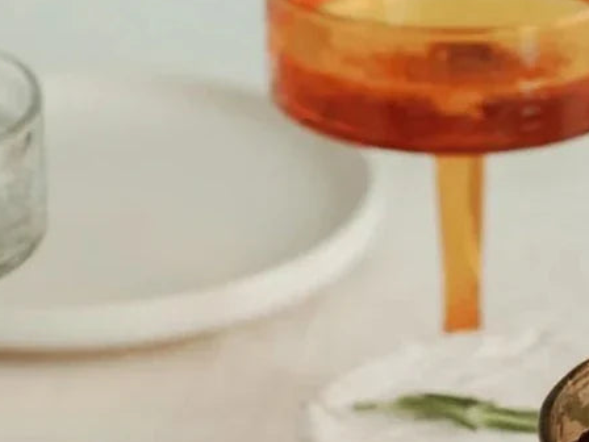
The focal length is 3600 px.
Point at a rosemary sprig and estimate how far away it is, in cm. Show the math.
Pixel: (455, 411)
Opposite edges: (355, 403), (535, 420)
Size in the image = √((535 − 355)² + (420 − 403)²) = 181 px
Real size ≈ 4.5 cm
Depth = focal length × real size ÷ size in the image = 3600 × 4.5 ÷ 181 = 89.5 cm
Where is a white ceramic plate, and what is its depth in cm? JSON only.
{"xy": [164, 222], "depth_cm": 110.2}
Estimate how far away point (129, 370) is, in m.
1.026
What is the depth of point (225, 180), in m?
1.127
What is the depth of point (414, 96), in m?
0.924
